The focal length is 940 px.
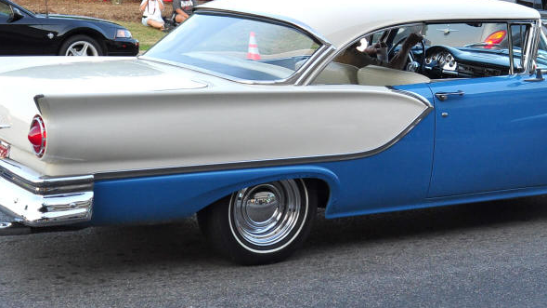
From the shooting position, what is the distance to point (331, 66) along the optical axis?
5.17m

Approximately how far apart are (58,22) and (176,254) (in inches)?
352

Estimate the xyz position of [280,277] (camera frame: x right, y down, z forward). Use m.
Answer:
(0.04, 0.64, 4.89)

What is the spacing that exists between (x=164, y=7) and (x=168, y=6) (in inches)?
28.2

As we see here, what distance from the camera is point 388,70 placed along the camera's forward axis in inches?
215

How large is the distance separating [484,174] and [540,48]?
41.2 inches

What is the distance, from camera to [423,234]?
5879 mm

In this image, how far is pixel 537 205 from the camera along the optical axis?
265 inches

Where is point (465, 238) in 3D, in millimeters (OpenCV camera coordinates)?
(1192, 525, 5772)

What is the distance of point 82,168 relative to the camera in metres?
4.32

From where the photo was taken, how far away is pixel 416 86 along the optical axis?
17.5 feet

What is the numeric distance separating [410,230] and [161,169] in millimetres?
2068

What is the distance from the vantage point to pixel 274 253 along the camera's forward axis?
16.5ft

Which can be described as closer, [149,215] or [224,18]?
[149,215]

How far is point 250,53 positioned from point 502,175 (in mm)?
1718

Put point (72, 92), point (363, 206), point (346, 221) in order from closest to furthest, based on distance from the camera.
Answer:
point (72, 92) → point (363, 206) → point (346, 221)

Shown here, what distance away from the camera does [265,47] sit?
521cm

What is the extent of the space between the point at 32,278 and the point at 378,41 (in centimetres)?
235

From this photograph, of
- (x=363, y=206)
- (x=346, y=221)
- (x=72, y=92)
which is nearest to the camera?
(x=72, y=92)

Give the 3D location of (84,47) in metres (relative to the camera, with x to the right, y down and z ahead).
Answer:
(-2.77, -1.55, 13.85)

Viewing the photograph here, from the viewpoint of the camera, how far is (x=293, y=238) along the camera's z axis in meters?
5.05

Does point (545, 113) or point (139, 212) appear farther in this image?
point (545, 113)

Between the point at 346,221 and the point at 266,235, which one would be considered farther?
the point at 346,221
